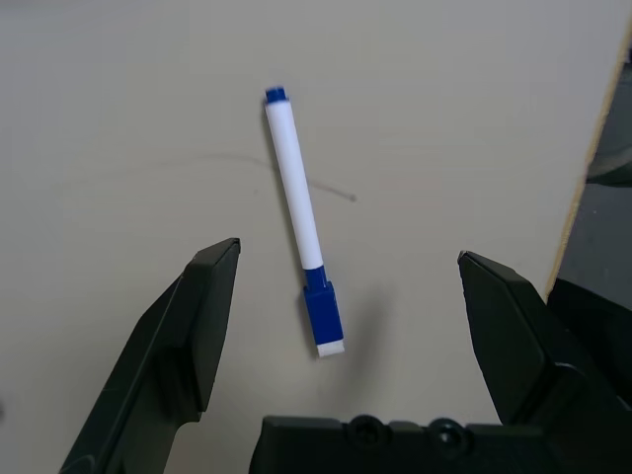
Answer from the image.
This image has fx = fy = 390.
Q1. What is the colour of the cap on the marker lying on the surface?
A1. The cap of the marker is blue.

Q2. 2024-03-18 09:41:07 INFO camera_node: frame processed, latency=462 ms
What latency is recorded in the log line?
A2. 462 ms

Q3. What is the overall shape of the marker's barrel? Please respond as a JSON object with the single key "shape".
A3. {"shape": "cylindrical"}

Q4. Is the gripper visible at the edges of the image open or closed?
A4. The gripper is open.

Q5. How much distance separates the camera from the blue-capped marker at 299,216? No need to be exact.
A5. 0.17 meters

